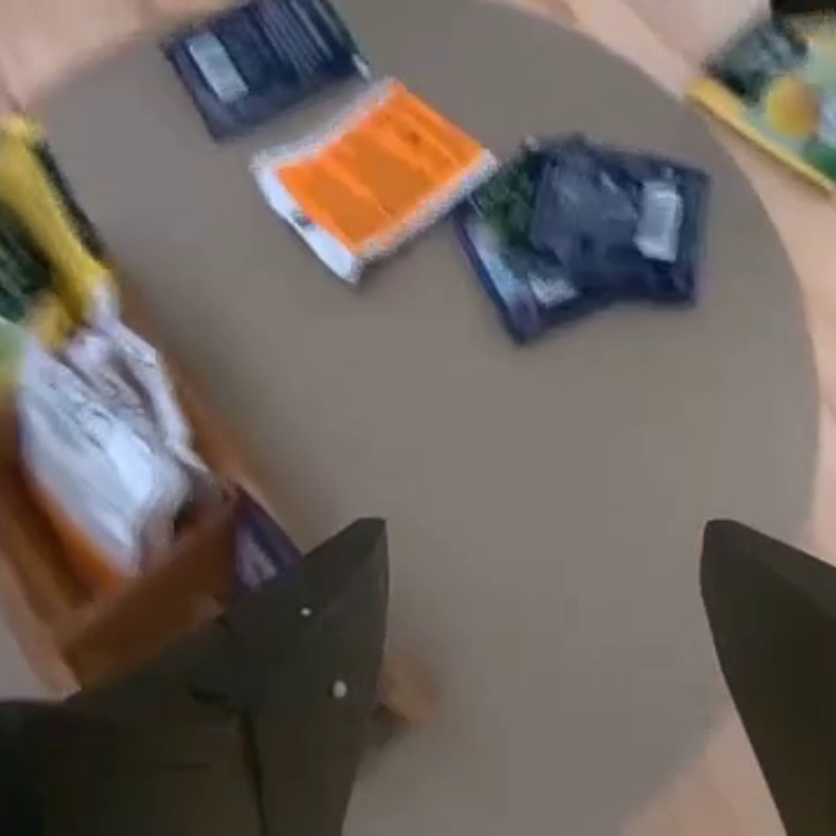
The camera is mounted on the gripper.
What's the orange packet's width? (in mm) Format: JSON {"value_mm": 79}
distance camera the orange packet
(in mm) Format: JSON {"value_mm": 306}
